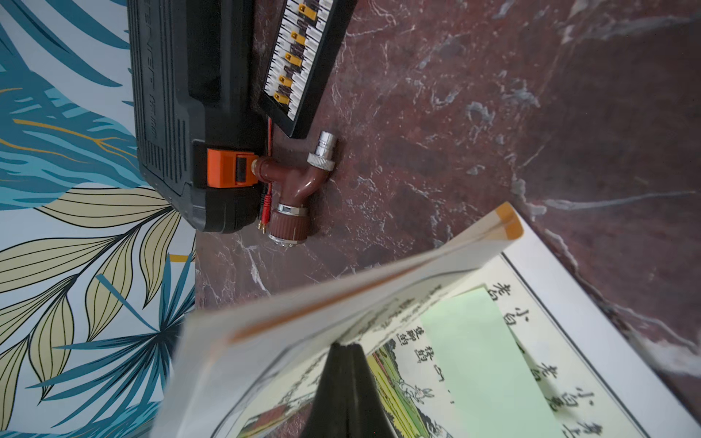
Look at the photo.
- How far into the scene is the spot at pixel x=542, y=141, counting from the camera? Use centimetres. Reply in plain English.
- I'd say 12.6 cm.
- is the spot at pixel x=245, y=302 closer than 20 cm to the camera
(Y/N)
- N.
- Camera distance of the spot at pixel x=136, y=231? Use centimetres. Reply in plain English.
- Roughly 46.6 cm.
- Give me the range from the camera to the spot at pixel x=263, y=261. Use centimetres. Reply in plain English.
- Its depth is about 32.5 cm.
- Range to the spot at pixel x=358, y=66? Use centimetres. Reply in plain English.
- About 19.4 cm.
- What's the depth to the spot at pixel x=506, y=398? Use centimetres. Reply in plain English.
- Its depth is about 14.7 cm.
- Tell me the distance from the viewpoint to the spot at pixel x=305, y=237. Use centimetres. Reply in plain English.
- 24.3 cm.
